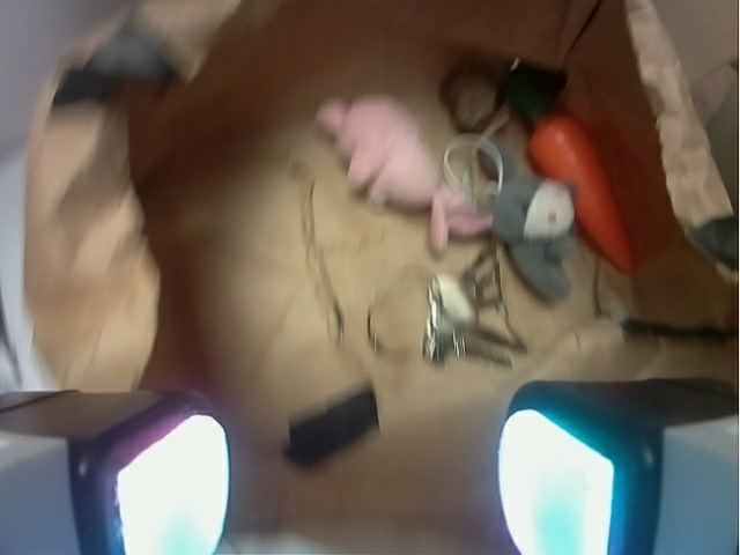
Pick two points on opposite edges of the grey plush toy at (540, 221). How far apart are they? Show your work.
Real span ≈ 3.8 cm
Opposite edges: (493, 221), (572, 221)
Span in pixels = 572 - 493 = 79 px
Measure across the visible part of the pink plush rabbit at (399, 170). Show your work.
Real span ≈ 4.0 cm
Opposite edges: (369, 195), (428, 148)
Span in pixels = sqrt((428 - 369)^2 + (195 - 148)^2) = 75 px
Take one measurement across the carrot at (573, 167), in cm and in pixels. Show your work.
Real span ≈ 9.1 cm
Opposite edges: (541, 119), (631, 255)
Span in pixels = sqrt((631 - 541)^2 + (255 - 119)^2) = 163 px
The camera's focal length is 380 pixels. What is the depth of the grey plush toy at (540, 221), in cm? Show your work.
Depth = focal length * real span / span in pixels = 380 * 3.8 / 79 = 18.3 cm
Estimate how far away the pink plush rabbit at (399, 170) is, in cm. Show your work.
Depth = focal length * real span / span in pixels = 380 * 4.0 / 75 = 20.3 cm
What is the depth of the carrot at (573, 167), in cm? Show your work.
Depth = focal length * real span / span in pixels = 380 * 9.1 / 163 = 21.2 cm
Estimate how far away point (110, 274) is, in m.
0.10
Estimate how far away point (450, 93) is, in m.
0.22
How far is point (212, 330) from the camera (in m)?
0.20
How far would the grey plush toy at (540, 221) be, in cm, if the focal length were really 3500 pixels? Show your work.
Depth = focal length * real span / span in pixels = 3500 * 3.8 / 79 = 168.4 cm
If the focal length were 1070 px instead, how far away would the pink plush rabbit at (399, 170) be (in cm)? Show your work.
Depth = focal length * real span / span in pixels = 1070 * 4.0 / 75 = 57.1 cm
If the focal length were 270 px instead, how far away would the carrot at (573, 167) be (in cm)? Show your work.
Depth = focal length * real span / span in pixels = 270 * 9.1 / 163 = 15.1 cm
